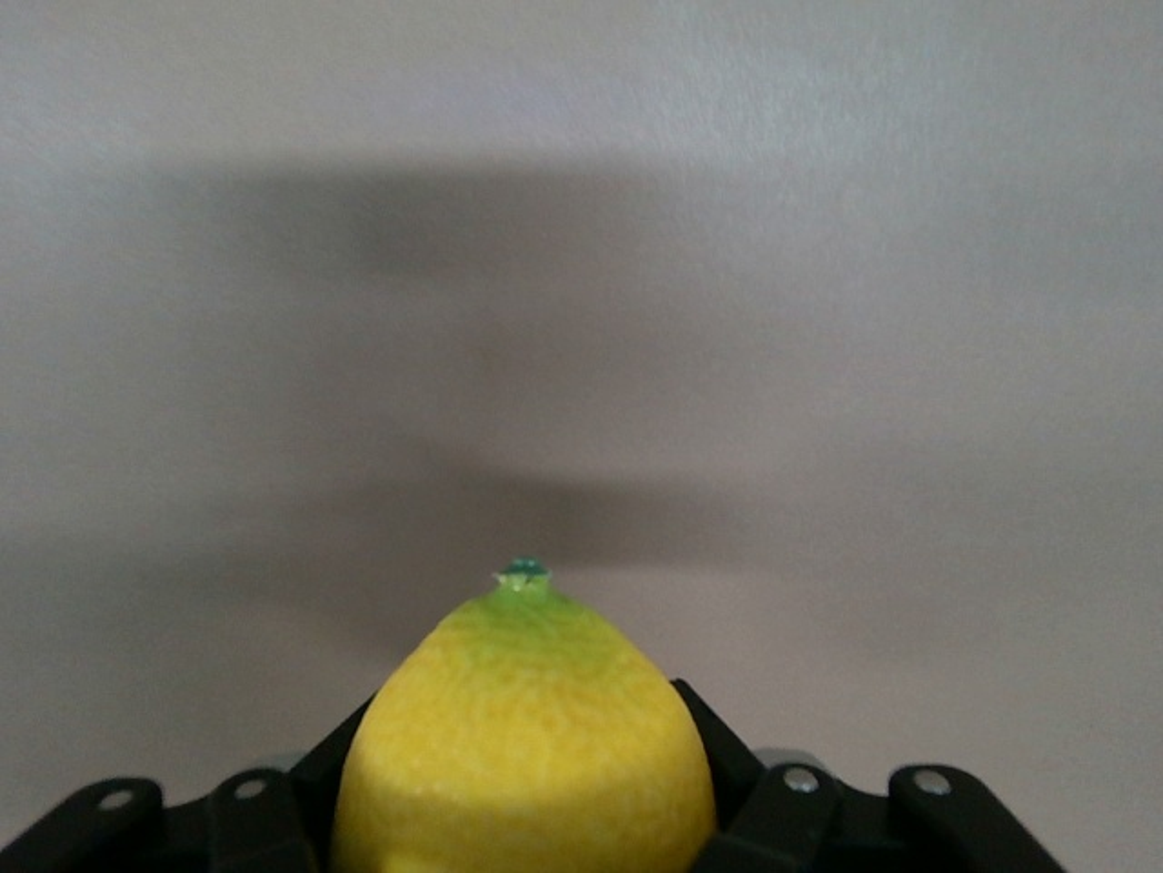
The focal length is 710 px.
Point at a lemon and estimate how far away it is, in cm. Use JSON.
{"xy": [527, 744], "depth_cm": 10.1}
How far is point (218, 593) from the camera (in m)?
0.24
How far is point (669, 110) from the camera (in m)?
0.19
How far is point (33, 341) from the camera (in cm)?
21.2
